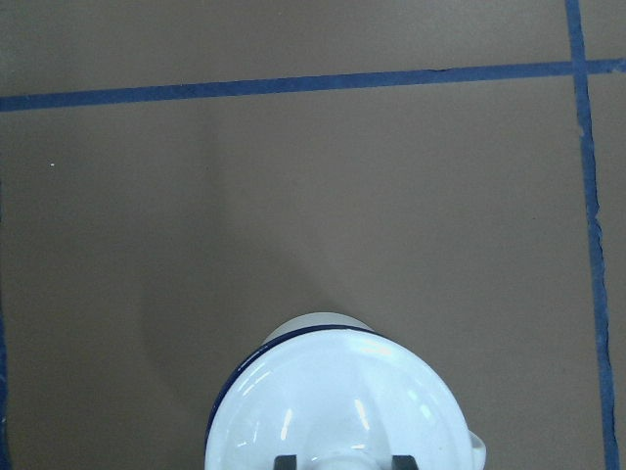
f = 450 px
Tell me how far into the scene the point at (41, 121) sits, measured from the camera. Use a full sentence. In camera coordinates, the point at (41, 121) has a depth of 30.2 centimetres.
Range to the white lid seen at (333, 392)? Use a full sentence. The distance from the camera to the white lid seen at (333, 392) is 18.8 centimetres.
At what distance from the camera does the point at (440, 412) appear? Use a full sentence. The range from the camera to the point at (440, 412) is 19.1 centimetres.
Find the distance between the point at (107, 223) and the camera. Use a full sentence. Seen from the camera, the point at (107, 223) lies at a depth of 30.1 centimetres.
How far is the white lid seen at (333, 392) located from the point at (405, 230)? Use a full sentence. In the real scene, the white lid seen at (333, 392) and the point at (405, 230) are separated by 14.4 centimetres, point to point.
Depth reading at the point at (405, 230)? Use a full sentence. The point at (405, 230) lies at roughly 30.3 centimetres from the camera.
